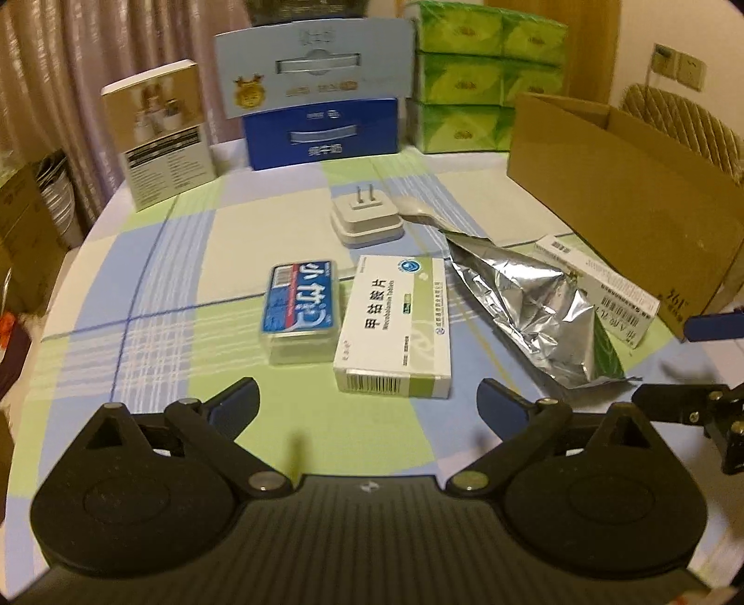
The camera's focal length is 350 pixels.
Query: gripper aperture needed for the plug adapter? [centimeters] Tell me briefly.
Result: About 6.4 centimeters.
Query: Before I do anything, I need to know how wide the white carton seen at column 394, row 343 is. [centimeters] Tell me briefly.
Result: 7.0 centimeters
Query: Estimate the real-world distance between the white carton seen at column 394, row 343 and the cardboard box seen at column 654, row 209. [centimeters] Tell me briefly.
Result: Somewhere around 26.8 centimeters.
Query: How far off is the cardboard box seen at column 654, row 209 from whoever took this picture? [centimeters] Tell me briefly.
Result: I'd say 22.8 centimeters.
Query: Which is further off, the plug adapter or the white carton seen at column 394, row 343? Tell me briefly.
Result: The plug adapter lies farther out.
